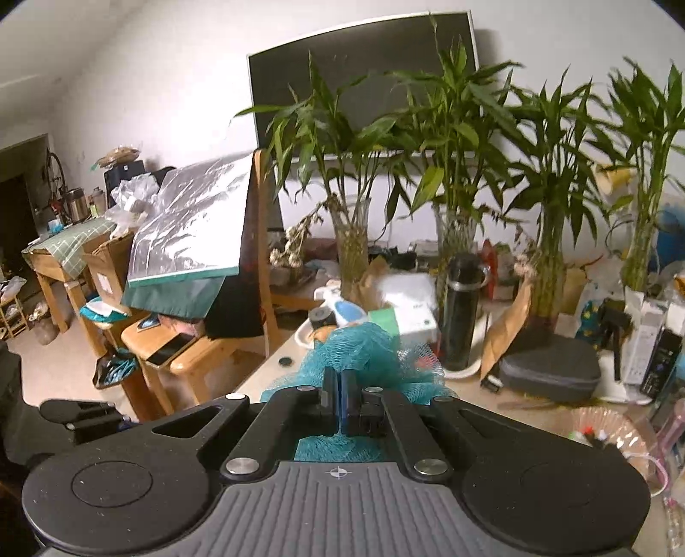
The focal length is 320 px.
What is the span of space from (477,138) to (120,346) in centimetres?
126.9

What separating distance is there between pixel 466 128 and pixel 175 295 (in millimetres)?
834

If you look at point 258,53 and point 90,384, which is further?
point 90,384

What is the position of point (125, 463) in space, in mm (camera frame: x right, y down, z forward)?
(-43, 34, 48)

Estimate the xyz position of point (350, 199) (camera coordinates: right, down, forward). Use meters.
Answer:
(0.028, -0.225, 0.715)

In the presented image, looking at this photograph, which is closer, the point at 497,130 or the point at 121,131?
the point at 497,130

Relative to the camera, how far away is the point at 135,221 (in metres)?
1.027

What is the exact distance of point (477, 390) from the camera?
56.2cm

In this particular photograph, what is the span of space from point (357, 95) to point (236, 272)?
81.3cm

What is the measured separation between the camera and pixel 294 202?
143.5cm

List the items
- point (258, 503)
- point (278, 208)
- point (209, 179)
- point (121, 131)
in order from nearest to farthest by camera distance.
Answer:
point (258, 503), point (209, 179), point (278, 208), point (121, 131)

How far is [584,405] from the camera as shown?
17.51 inches

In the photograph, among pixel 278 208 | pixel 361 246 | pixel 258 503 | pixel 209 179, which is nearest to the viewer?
pixel 258 503

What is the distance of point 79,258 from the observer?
3.642ft

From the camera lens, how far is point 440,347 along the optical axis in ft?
2.076

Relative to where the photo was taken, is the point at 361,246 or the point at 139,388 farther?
the point at 139,388

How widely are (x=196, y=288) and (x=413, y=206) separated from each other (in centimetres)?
61.6

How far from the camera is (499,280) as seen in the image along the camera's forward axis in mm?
926

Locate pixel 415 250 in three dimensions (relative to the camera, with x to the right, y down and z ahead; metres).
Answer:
(0.273, -0.171, 1.115)

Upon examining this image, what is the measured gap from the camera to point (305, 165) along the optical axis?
61.8 centimetres

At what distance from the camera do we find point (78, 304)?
118.7cm

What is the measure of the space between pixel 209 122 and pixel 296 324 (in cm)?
111.9

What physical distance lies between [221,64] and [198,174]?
752 mm
